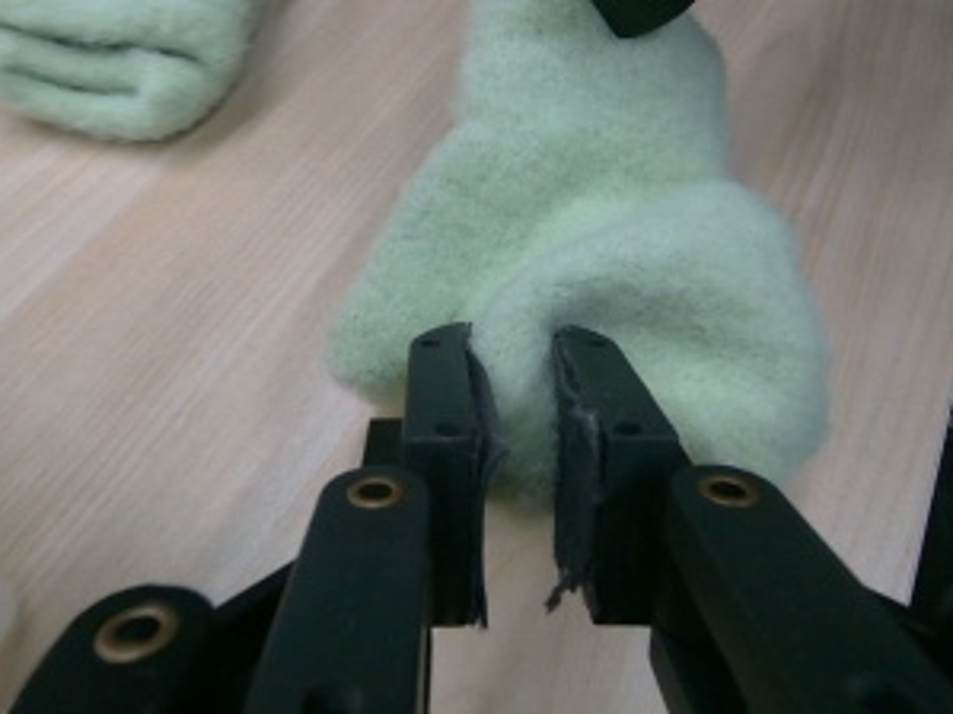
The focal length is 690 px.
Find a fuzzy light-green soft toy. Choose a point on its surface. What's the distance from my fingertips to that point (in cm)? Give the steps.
Where the fingertips would meet: pixel (511, 377), depth ≈ 11.4 cm
Fuzzy light-green soft toy: pixel (578, 218), depth ≈ 10.8 cm
Forward = object depth - fingertip depth = 10.8 - 11.4 = -0.6 cm
Right of the fingertips ≈ 1.0 cm
Down from the fingertips ≈ -2.5 cm
Total distance = √(forward² + right² + down²) = √((-0.6)² + 1.0² + (-2.5)²) = 2.8 cm
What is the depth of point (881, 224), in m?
0.169
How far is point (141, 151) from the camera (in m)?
0.179
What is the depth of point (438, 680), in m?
0.118
